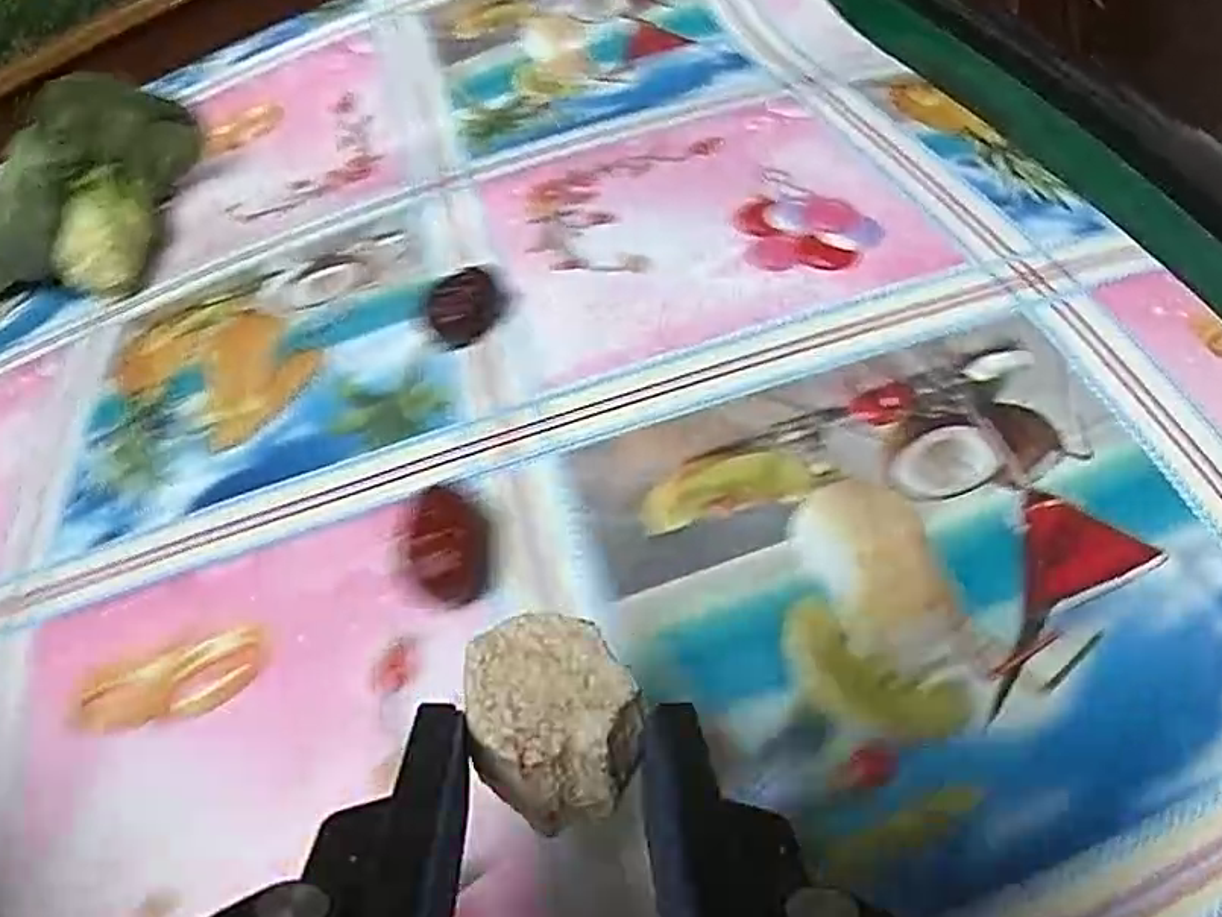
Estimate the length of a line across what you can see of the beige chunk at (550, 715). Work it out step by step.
Actual size ≈ 2.8 cm
Opposite edges: (515, 619), (589, 818)
Size in pixels = √((589 - 515)² + (818 - 619)²) = 212 px
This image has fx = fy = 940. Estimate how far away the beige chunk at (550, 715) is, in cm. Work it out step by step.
Distance from the camera = focal length × actual size / size in pixels = 940 × 2.8 / 212 = 12.4 cm
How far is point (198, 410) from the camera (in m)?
0.259
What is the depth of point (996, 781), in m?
0.134
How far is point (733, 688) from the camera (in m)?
0.159
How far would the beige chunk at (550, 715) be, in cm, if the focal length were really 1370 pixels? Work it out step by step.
Distance from the camera = focal length × actual size / size in pixels = 1370 × 2.8 / 212 = 18.1 cm
